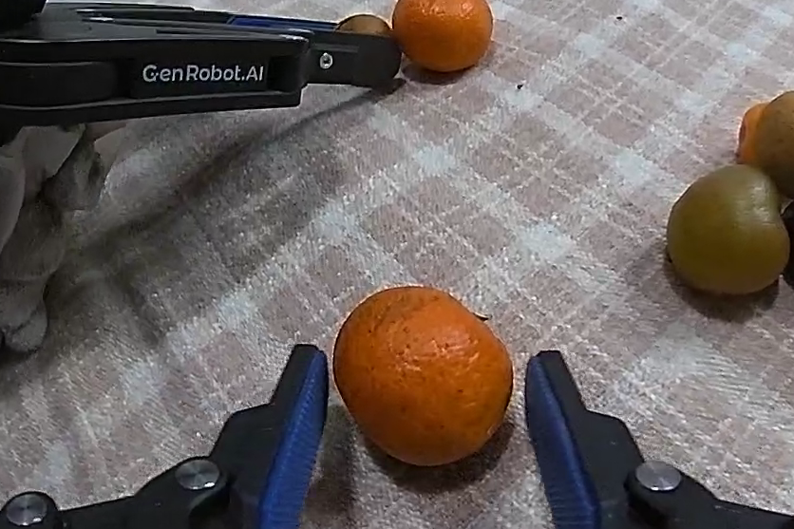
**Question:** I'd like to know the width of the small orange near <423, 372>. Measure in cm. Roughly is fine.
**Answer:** around 4 centimeters

